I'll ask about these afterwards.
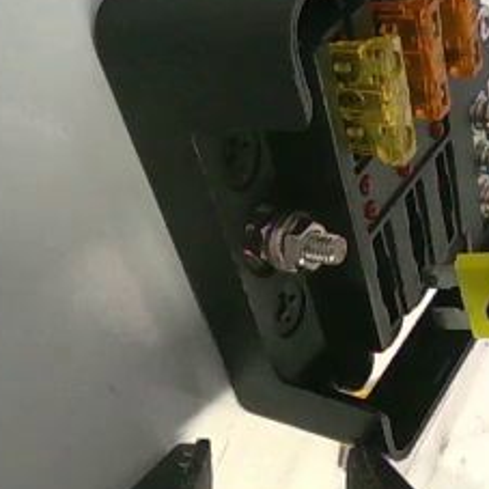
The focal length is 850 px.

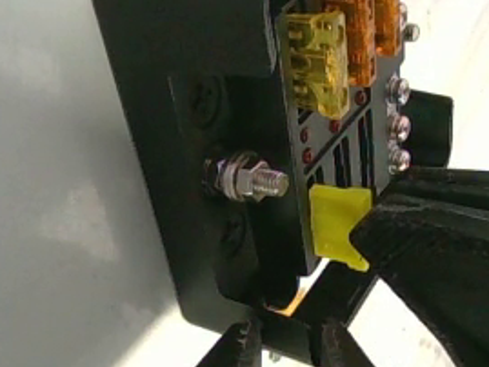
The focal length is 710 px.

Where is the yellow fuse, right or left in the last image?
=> Right.
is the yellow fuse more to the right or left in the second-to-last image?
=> Right.
